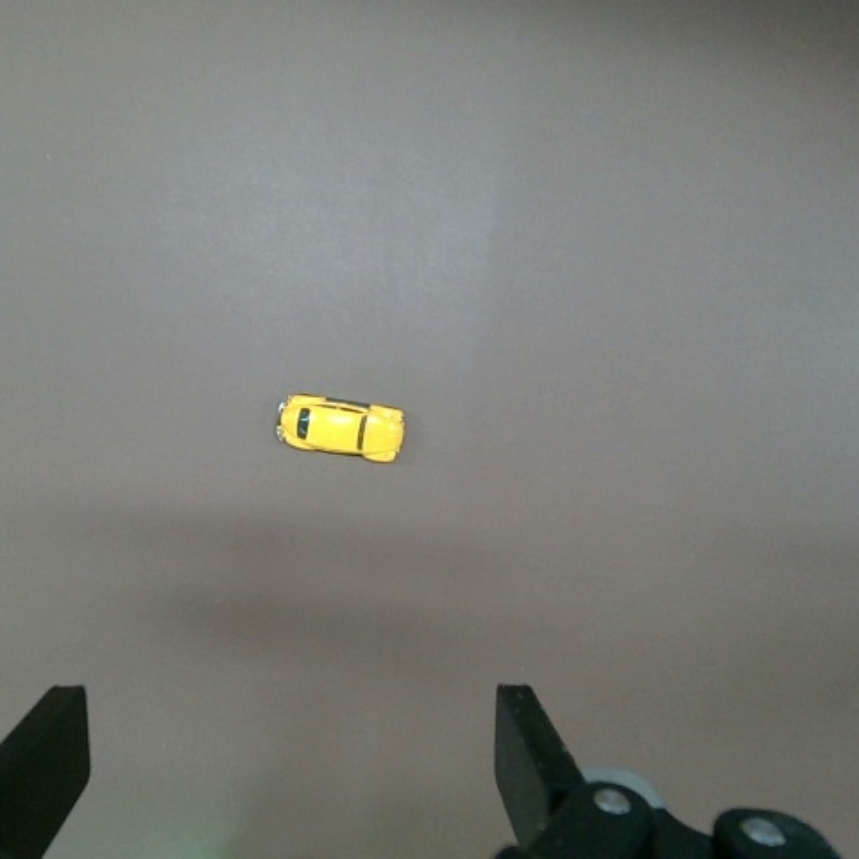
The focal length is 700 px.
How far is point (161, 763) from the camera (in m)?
0.648
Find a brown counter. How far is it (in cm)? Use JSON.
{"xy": [618, 251], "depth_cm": 59.6}
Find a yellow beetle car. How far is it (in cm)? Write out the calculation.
Location: (340, 430)
Edges: (277, 417), (402, 438)
Size in pixels = √((402 − 277)² + (438 − 417)²) = 127 px
Physical size ≈ 10.8 cm
Distance from the camera = focal length × physical size / size in pixels = 700 × 10.8 / 127 = 59.5 cm
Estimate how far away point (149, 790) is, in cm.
65.1
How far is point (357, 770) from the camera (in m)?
0.652
